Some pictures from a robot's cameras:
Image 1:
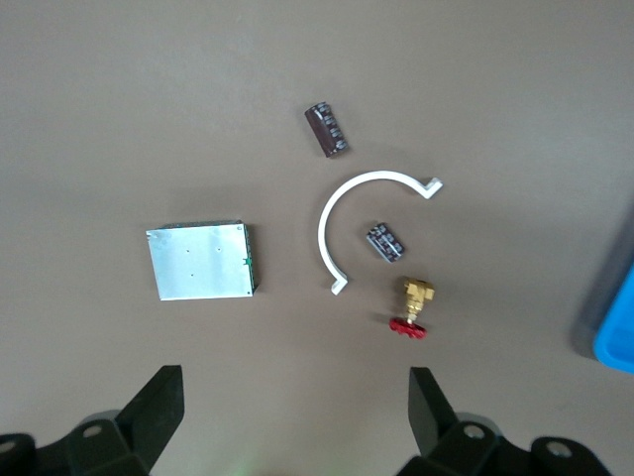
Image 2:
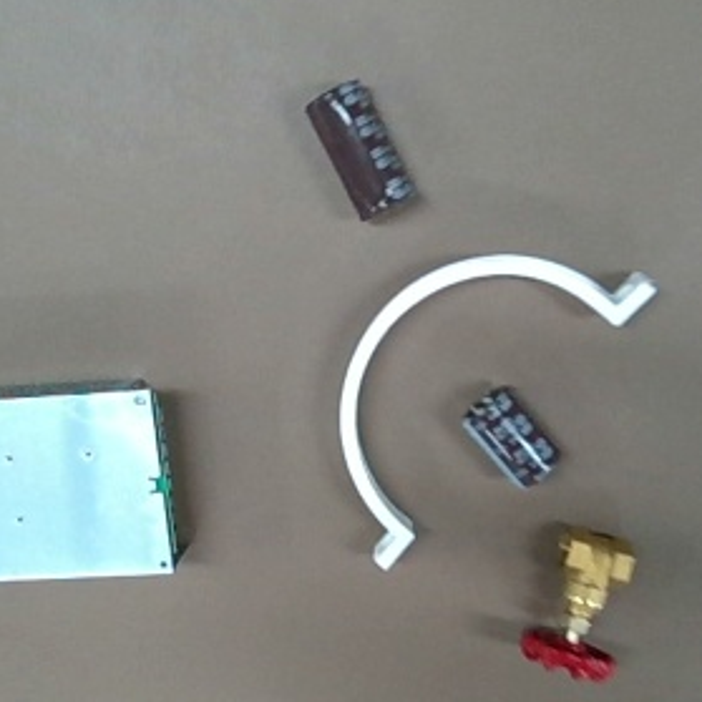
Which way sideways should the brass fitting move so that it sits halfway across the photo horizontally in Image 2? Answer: left
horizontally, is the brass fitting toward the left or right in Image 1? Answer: right
